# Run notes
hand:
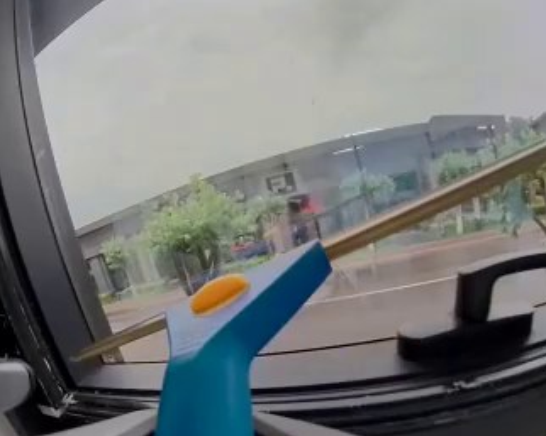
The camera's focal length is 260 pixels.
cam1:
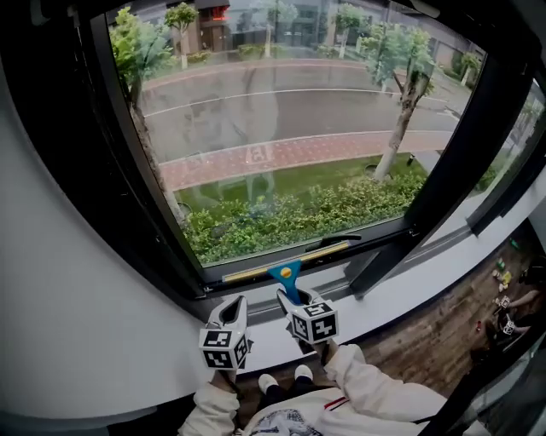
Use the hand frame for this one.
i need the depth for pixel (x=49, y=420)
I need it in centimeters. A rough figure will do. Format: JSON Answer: {"result_cm": 15}
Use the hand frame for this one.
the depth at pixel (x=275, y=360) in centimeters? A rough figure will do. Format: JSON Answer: {"result_cm": 22}
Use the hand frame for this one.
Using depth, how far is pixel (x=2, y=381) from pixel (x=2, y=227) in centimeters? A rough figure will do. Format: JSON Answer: {"result_cm": 19}
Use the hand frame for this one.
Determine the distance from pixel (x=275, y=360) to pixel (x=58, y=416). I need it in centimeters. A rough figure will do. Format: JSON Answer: {"result_cm": 25}
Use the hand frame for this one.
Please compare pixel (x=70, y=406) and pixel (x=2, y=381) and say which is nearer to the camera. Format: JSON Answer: {"result": "pixel (x=2, y=381)"}
